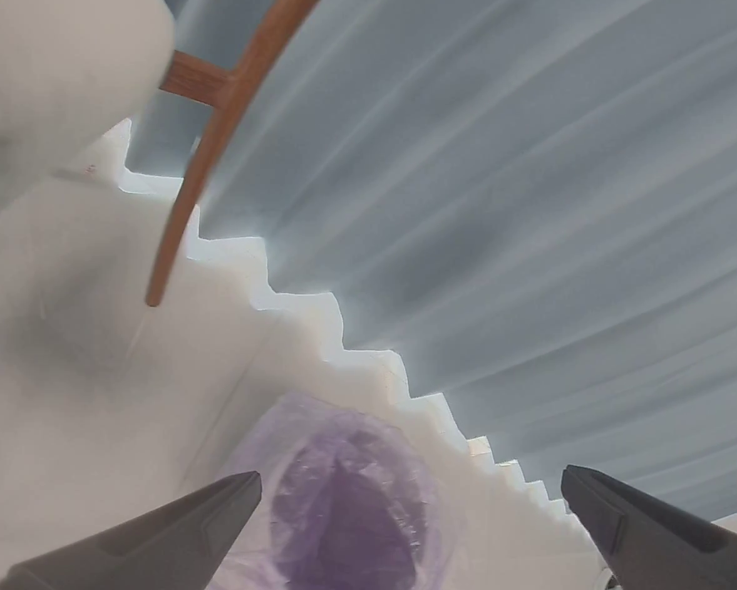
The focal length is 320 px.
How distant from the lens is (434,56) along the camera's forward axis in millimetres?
392

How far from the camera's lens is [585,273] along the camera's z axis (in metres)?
0.501

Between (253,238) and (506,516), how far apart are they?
1.068 m

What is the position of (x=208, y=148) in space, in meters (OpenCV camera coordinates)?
(-0.146, -0.132, 0.269)

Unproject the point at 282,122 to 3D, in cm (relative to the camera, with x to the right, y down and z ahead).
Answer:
(-11.9, -23.2, 40.9)

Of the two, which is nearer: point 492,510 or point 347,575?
point 347,575

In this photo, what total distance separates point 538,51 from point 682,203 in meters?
0.320

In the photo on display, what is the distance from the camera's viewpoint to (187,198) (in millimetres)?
316

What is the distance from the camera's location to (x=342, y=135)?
19.25 inches

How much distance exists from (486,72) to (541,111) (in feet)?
0.298

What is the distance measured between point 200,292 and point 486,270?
0.487 meters

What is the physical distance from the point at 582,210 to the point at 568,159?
0.284ft

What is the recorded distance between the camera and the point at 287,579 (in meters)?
0.217

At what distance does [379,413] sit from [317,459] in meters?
0.440

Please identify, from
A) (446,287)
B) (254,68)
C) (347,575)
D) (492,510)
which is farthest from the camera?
(492,510)

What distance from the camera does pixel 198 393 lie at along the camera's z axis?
46.9 cm

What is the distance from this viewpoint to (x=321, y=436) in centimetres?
30.1

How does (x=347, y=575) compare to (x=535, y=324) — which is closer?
(x=347, y=575)

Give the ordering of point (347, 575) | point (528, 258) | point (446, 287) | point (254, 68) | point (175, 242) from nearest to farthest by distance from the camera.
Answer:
point (254, 68) → point (347, 575) → point (175, 242) → point (528, 258) → point (446, 287)

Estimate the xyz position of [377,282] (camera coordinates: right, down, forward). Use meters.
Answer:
(0.018, -0.025, 0.633)

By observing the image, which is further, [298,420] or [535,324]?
[535,324]

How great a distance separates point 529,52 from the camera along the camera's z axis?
0.296 metres

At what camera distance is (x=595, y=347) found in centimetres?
58.1
